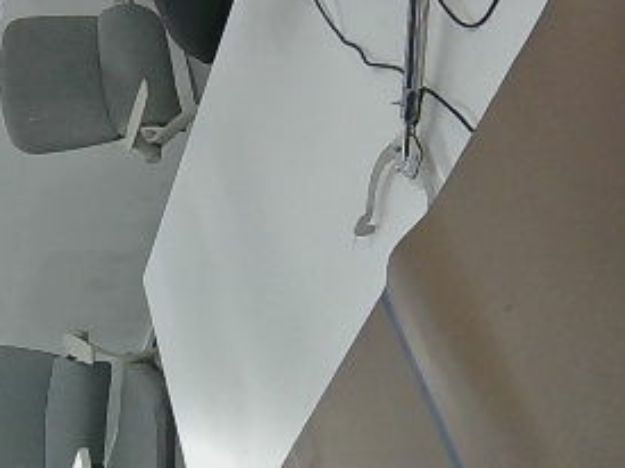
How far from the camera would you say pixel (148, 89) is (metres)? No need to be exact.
It's 2.4 meters away.
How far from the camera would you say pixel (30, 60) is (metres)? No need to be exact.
It's 2.5 meters away.
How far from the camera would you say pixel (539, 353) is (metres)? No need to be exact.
It's 0.7 meters away.
